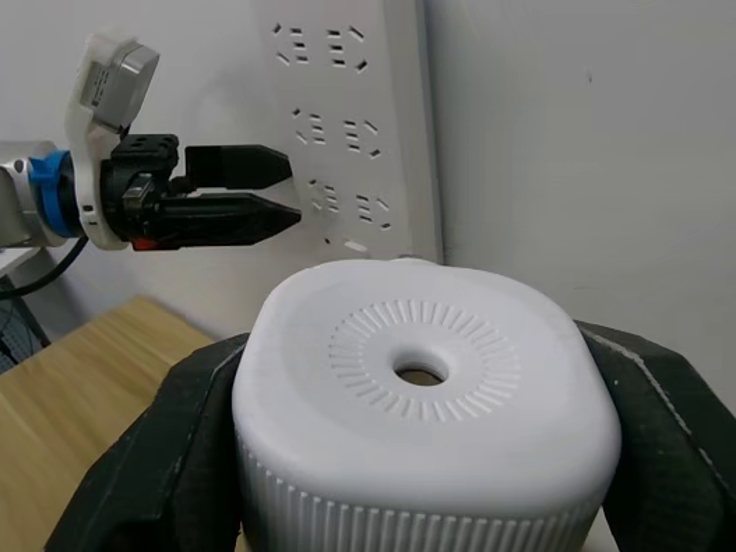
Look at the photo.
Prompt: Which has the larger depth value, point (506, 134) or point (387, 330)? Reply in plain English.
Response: Of the two, point (506, 134) and point (387, 330), the farther is point (506, 134).

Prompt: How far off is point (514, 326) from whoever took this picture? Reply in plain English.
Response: The distance from the camera to point (514, 326) is 91 millimetres.

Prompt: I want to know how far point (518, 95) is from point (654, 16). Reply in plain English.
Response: Straight-line distance, point (518, 95) to point (654, 16): 60 millimetres.

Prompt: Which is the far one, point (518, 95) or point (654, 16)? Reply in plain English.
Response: Of point (518, 95) and point (654, 16), the one farther from the camera is point (518, 95).

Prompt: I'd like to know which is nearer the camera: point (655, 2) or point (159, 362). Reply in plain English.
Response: Measured from the camera, the closer of point (655, 2) and point (159, 362) is point (655, 2).

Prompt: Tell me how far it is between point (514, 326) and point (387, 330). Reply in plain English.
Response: The distance of point (514, 326) from point (387, 330) is about 21 millimetres.

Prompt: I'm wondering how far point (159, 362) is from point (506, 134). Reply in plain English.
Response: The distance from point (506, 134) to point (159, 362) is 473 millimetres.

